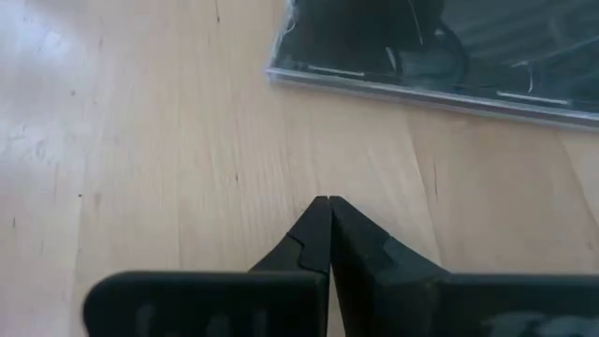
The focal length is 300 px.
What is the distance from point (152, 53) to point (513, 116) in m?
0.146

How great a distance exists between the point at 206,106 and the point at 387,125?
71mm

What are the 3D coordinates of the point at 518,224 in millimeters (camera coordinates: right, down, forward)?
(72, 19, 99)

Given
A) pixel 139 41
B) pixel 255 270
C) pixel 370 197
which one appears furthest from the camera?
pixel 139 41

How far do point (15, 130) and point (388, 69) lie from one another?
0.496ft

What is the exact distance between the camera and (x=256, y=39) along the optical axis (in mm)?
129

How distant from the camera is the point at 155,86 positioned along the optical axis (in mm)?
127

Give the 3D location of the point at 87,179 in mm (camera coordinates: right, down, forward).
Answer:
(-82, 5, 116)

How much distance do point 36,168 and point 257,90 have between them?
0.092 meters

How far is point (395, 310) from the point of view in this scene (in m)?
0.051

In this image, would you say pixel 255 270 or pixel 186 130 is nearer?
pixel 255 270

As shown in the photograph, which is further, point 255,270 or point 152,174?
point 152,174

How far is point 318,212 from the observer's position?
91 mm

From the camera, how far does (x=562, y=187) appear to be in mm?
100

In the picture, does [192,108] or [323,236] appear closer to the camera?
[323,236]

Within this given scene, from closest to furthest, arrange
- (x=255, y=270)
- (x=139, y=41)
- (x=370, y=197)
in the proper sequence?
1. (x=255, y=270)
2. (x=370, y=197)
3. (x=139, y=41)

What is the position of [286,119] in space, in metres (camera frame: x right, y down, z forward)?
(-0.005, -0.018, 0.117)

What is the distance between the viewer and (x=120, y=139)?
12.1 centimetres

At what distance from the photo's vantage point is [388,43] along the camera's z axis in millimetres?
114

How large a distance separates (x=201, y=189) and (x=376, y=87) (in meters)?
0.075

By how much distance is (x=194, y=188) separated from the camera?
11.3cm

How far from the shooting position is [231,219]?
0.110m

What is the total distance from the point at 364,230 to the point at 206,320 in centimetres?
5.1
